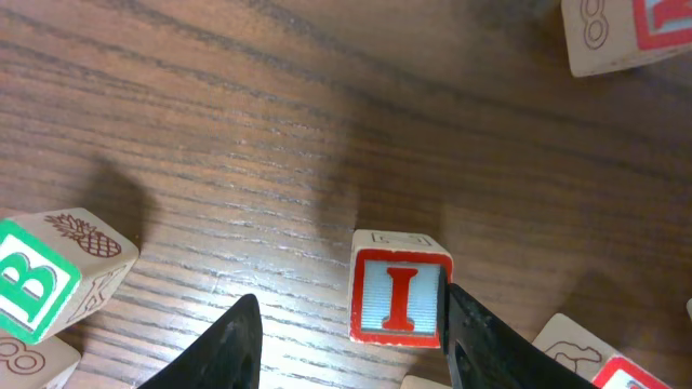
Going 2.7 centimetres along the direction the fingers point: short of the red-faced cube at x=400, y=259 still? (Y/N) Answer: N
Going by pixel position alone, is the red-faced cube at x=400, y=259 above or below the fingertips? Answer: Above
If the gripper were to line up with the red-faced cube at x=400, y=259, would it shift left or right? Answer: Right
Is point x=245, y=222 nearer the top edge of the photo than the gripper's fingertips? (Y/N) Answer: Y
